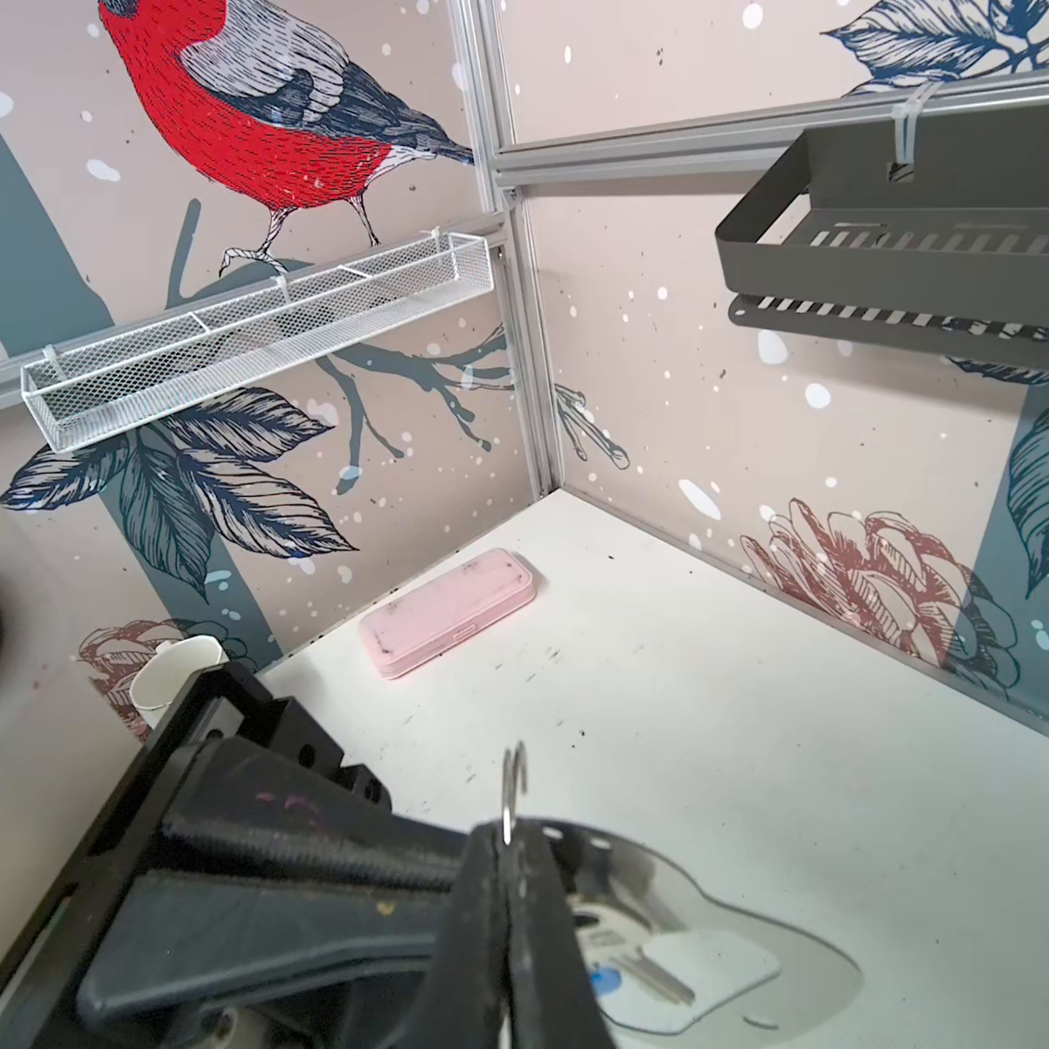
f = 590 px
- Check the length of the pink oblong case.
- 20.4 centimetres
